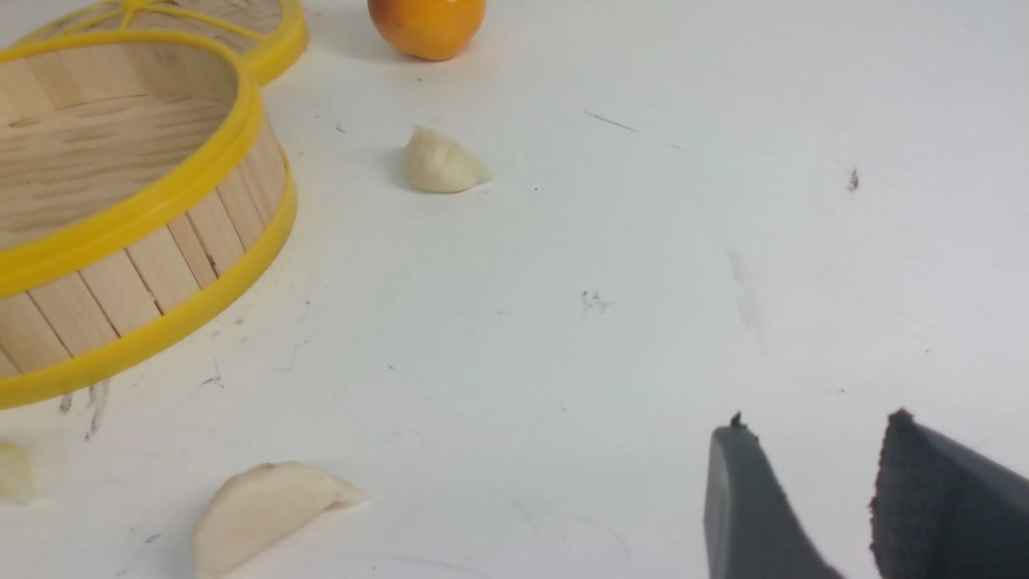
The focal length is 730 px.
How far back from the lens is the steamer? approximately 30.2 centimeters
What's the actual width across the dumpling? approximately 2.9 centimeters
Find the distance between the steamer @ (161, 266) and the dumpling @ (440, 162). approximately 14.2 centimeters
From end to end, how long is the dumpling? approximately 4.7 centimeters
